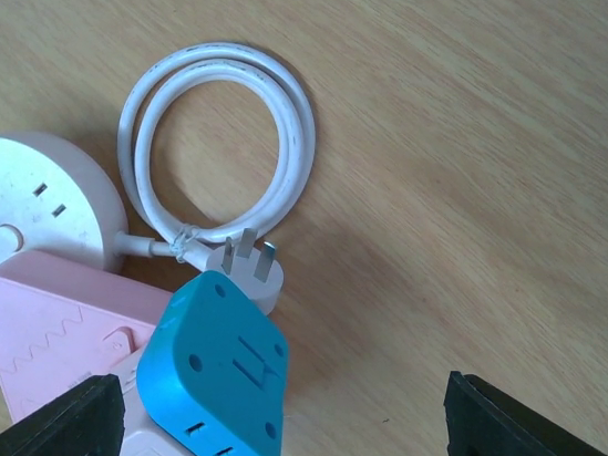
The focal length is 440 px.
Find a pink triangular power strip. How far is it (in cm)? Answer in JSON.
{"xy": [50, 335], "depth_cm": 19.5}
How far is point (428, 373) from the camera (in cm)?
20.1
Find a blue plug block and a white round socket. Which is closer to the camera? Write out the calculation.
Blue plug block: pixel (216, 380), depth ≈ 13.5 cm
White round socket: pixel (8, 208), depth ≈ 21.0 cm
Depths: 13.5 < 21.0
Answer: blue plug block
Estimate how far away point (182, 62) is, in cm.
22.0
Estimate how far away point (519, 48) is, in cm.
18.1
